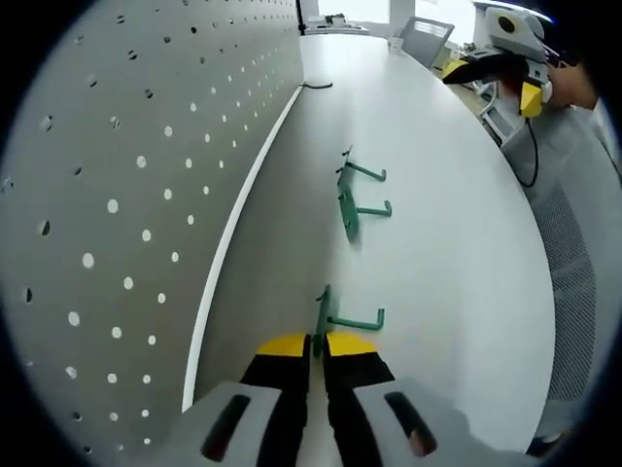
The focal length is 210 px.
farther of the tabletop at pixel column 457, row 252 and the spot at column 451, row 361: tabletop at pixel column 457, row 252
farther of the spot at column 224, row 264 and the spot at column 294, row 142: spot at column 294, row 142
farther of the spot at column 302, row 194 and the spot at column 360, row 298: spot at column 302, row 194
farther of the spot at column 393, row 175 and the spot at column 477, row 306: spot at column 393, row 175
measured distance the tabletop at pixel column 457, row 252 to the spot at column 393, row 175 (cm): 9.4
